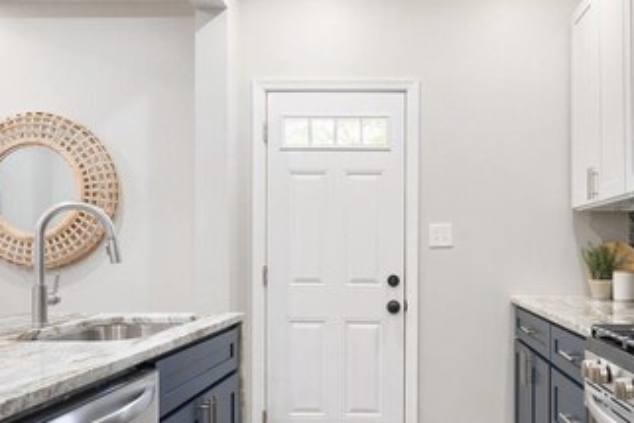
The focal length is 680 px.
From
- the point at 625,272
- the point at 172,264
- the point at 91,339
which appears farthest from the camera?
the point at 172,264

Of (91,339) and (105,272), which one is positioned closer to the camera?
(91,339)

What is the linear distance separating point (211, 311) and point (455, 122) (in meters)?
1.62

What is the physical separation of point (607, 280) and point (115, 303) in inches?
103

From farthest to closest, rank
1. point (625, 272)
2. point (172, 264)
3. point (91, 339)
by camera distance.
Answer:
point (172, 264), point (625, 272), point (91, 339)

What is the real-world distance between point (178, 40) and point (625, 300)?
2.72 m

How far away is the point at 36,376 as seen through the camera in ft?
4.34

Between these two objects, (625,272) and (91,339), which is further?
(625,272)

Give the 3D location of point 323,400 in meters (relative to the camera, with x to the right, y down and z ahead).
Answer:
(0.04, 1.02, 3.57)

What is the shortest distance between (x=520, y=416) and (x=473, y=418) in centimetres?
32

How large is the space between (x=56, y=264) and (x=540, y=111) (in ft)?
8.92

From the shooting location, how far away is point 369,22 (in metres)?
3.74

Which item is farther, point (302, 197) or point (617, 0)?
point (302, 197)

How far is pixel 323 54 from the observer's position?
3757 millimetres

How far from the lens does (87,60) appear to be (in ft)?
12.9

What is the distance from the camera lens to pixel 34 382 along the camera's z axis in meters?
1.26

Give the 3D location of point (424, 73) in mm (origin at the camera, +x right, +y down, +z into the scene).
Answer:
(585, -729, 3692)

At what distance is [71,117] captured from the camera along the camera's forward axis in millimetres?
3918

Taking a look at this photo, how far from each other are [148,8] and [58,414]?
305cm

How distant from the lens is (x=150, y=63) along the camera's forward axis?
12.8ft

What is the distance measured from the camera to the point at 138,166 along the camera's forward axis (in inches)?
152

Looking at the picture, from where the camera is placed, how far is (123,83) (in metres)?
3.91

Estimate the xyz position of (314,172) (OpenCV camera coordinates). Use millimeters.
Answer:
(-5, -201, 3696)
